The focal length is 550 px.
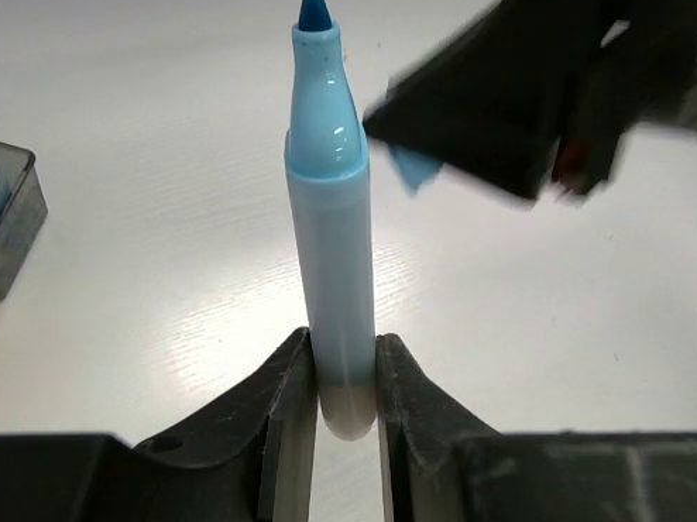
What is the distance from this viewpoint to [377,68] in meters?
0.542

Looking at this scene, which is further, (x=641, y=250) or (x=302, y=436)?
(x=641, y=250)

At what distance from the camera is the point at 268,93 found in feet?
1.608

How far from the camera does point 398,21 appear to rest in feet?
1.906

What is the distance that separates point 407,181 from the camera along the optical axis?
9.43 inches

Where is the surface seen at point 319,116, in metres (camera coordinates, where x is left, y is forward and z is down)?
(0.004, 0.087, -0.022)

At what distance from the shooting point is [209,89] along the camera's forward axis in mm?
475

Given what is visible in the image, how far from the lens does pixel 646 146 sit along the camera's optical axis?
60.9 cm

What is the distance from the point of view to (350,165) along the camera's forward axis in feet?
0.298

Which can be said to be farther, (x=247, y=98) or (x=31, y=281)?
(x=247, y=98)

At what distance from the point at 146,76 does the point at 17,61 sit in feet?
0.303

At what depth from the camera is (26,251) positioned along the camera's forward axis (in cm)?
36.8

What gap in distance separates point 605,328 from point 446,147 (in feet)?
1.131

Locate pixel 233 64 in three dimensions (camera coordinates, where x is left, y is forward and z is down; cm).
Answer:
(10.1, 49.4, -17.3)

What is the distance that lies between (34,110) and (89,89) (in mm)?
44

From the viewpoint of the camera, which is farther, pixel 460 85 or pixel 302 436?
pixel 460 85

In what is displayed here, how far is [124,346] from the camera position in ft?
1.195

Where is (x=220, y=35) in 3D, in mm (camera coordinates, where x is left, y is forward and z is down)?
(114, 504, -201)

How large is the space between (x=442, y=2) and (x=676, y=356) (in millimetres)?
441

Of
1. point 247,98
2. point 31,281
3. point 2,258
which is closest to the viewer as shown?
point 2,258

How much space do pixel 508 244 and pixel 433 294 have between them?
0.095 m

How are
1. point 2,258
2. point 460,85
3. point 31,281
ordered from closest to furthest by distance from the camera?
point 460,85, point 2,258, point 31,281

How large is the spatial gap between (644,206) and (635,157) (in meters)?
0.066
